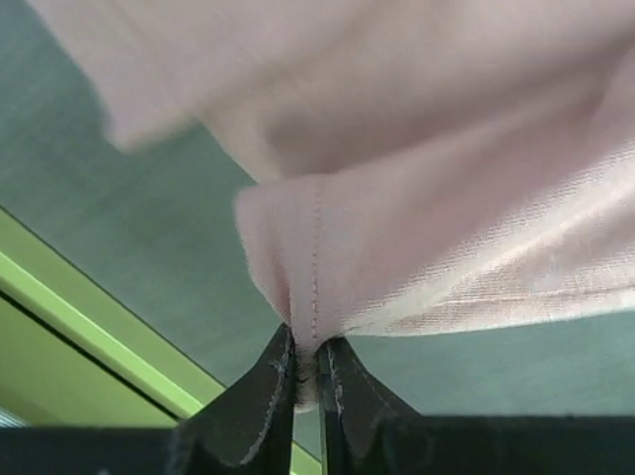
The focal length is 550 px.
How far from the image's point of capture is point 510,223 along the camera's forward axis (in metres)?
0.15

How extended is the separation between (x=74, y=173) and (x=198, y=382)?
11.4 centimetres

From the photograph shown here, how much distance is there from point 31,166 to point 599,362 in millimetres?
223

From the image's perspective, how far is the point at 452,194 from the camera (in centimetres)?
15.1

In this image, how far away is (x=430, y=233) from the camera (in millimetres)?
150

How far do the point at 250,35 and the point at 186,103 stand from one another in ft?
0.10

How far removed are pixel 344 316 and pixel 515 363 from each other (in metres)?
0.10

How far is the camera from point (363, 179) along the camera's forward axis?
0.15 meters

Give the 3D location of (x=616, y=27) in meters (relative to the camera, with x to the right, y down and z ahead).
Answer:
(0.072, -0.050, 0.131)

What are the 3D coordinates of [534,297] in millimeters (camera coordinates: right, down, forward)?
(69, 19, 171)

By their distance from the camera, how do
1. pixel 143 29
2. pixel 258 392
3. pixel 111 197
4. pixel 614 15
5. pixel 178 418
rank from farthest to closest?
pixel 178 418 → pixel 111 197 → pixel 143 29 → pixel 614 15 → pixel 258 392

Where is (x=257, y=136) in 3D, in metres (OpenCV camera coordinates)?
(-0.018, -0.030, 0.166)

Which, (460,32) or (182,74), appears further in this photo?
(182,74)

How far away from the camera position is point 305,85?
0.501ft

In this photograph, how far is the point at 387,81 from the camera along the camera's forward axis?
148 mm

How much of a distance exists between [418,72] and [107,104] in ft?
0.30

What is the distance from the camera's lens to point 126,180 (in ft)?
0.61

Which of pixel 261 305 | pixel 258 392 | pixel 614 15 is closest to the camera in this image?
pixel 258 392

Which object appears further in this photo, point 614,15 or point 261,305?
point 261,305

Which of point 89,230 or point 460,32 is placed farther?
point 89,230

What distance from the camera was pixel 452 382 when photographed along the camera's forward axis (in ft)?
0.76

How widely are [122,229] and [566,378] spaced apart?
185 mm

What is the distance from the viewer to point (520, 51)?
0.14 meters
